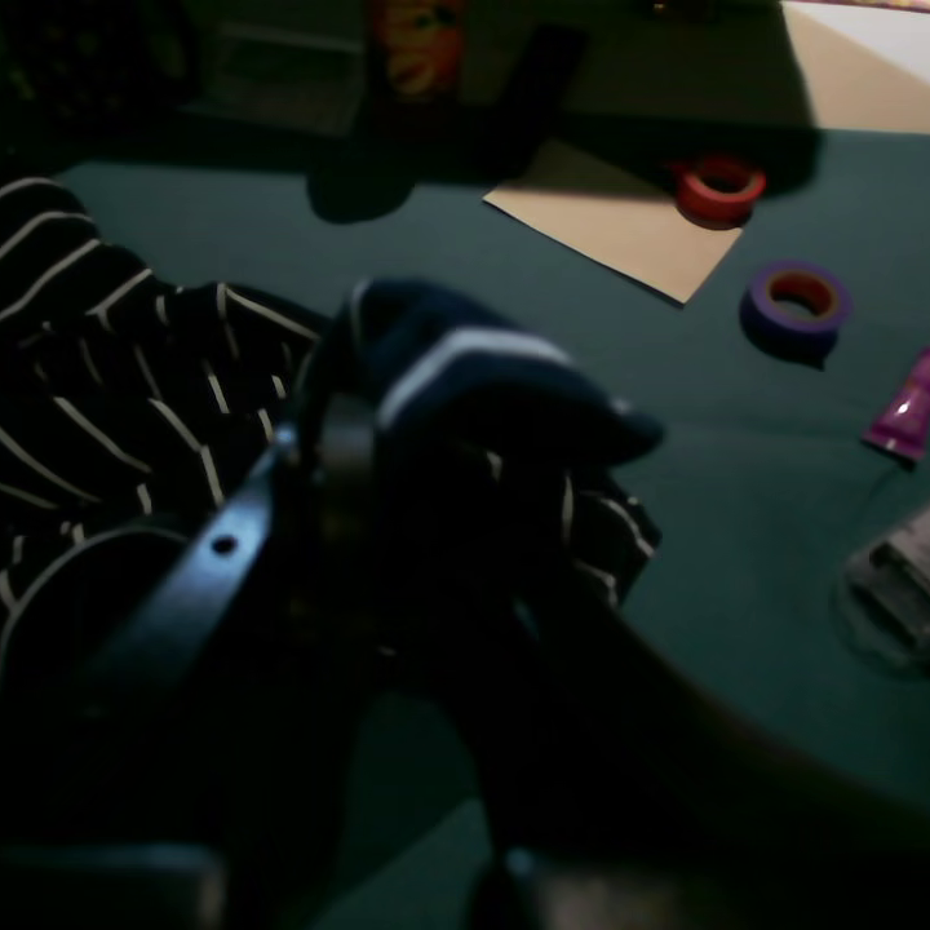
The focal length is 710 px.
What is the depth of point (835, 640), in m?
0.303
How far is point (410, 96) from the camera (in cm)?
43.8
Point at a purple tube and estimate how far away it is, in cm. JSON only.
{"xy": [913, 395], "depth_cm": 35.9}
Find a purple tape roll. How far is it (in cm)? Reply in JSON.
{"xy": [793, 301], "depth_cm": 39.5}
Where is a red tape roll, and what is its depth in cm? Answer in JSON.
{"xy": [716, 187], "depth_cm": 44.0}
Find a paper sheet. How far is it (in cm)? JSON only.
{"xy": [619, 218], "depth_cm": 42.9}
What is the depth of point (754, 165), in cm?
45.4
